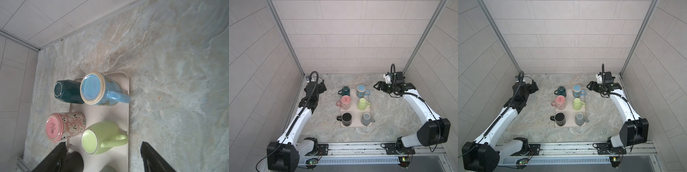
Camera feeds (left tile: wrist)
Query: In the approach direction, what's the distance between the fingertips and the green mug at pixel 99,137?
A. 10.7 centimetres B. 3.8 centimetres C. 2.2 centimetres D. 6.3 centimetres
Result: A. 10.7 centimetres
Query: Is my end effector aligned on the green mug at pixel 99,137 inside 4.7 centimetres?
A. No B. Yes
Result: A. No
